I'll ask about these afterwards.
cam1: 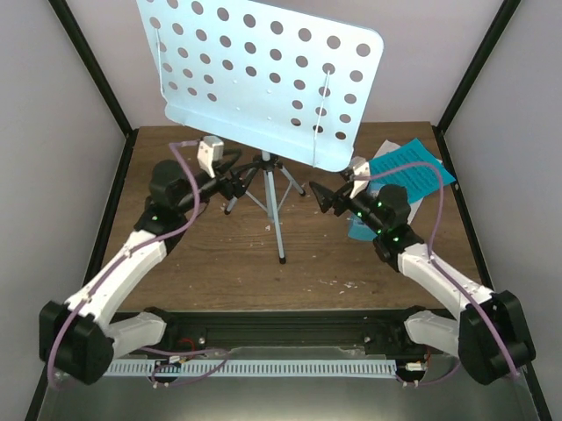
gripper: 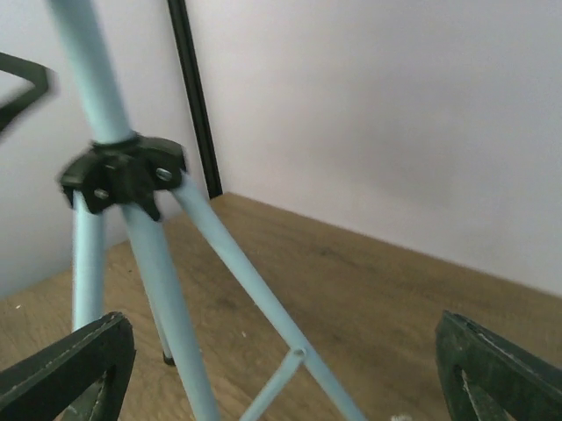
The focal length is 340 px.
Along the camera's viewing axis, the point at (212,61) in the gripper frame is seven hundred fifty-two millimetres out.
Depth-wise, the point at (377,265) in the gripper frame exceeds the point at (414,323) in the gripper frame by one hundred eighteen millimetres.
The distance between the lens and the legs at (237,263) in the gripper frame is two hundred eleven millimetres.
